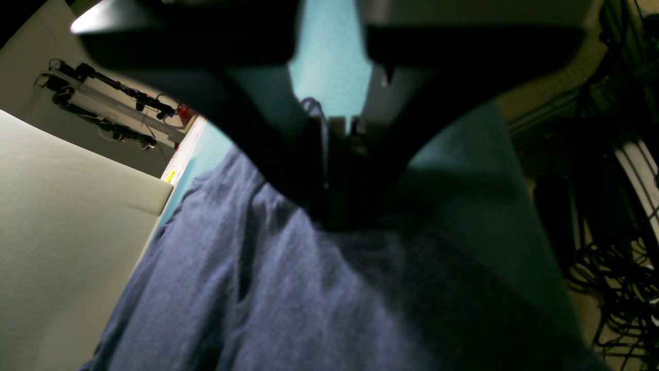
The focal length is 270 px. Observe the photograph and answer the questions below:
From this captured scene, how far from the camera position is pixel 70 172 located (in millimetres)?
641

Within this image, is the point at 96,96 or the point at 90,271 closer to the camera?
the point at 90,271

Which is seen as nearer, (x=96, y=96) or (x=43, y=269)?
(x=43, y=269)

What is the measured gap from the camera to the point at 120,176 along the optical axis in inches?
28.01

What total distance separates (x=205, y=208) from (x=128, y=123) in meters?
1.744

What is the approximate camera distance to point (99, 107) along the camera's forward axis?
5.100 ft

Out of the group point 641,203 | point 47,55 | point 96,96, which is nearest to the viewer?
point 641,203

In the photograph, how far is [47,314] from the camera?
1.772ft

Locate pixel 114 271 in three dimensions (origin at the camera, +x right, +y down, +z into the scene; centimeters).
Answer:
(-49.3, 20.1, 64.1)

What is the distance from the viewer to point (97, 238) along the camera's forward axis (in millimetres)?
638

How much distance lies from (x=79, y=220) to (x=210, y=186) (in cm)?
50.8

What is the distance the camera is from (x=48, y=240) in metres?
0.578

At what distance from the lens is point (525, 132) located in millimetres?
773

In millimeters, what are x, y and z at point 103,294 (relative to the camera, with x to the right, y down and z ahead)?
(-499, 245, 614)

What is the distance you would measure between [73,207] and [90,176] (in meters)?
0.084

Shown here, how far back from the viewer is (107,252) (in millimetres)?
643

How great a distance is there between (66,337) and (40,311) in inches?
2.83

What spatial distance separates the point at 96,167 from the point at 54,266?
240mm

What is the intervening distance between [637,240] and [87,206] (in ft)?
3.778

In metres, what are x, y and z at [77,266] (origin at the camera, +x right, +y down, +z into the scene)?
(-0.544, 0.178, 0.600)

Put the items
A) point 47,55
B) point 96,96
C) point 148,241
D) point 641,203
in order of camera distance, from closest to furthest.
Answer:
point 641,203, point 148,241, point 96,96, point 47,55

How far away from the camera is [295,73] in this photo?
29.6 cm

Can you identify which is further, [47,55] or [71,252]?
[47,55]
